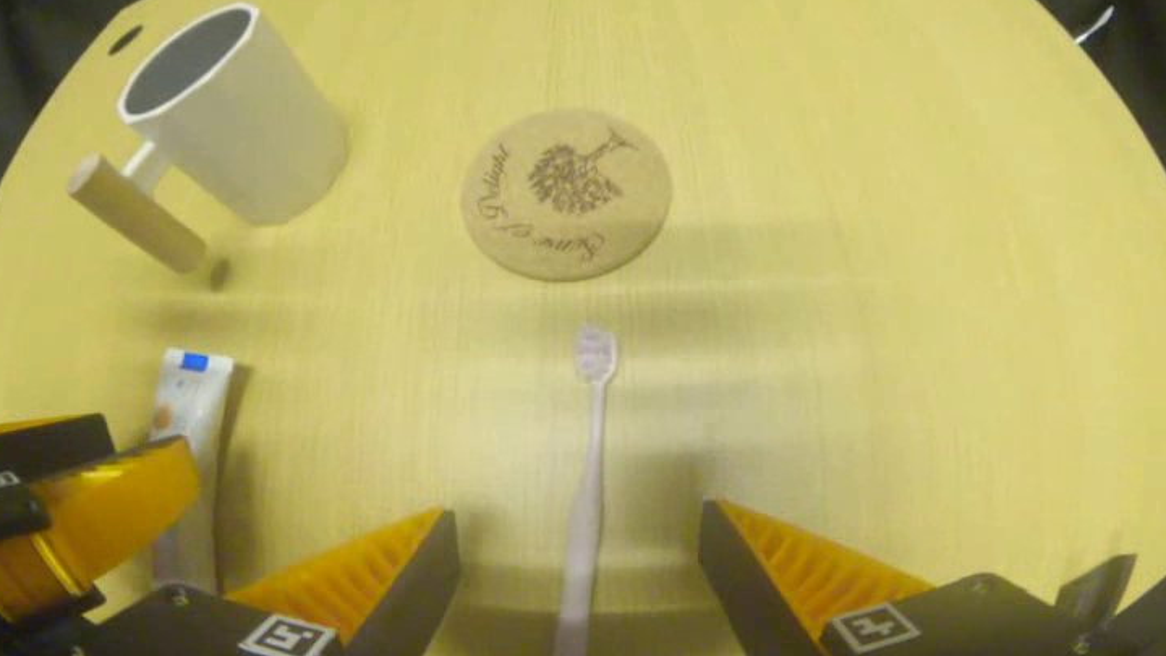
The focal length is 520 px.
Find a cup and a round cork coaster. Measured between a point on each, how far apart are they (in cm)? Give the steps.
Cup: at (224, 107), depth ≈ 16.0 cm
Round cork coaster: at (569, 188), depth ≈ 23.5 cm
Offset across the image ≈ 13.9 cm
Depth offset = 23.5 - 16.0 = 7.5 cm
Straight-line distance = √(offset across the image² + depth offset²) = √(13.9² + 7.5²) = 15.8 cm
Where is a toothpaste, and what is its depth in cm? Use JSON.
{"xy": [195, 374], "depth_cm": 19.8}
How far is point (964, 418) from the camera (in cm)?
17.4
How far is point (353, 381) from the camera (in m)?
0.206
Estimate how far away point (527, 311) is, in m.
0.213
